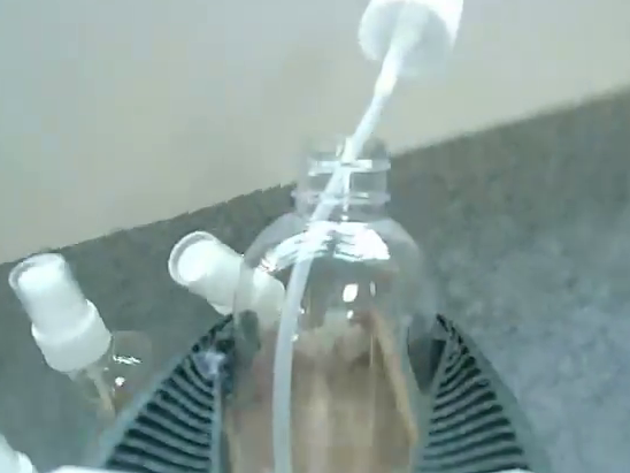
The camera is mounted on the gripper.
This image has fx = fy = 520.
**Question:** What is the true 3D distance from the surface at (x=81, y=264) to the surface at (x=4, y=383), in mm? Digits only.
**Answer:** 101

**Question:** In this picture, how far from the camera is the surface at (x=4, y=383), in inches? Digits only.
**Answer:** 14.4

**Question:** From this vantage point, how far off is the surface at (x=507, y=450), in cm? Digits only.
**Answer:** 8.0

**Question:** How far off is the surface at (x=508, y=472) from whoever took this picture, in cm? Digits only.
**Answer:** 7.6

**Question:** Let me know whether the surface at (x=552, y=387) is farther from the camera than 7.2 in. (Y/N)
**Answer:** Y

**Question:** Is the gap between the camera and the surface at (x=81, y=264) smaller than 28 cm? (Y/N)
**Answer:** N

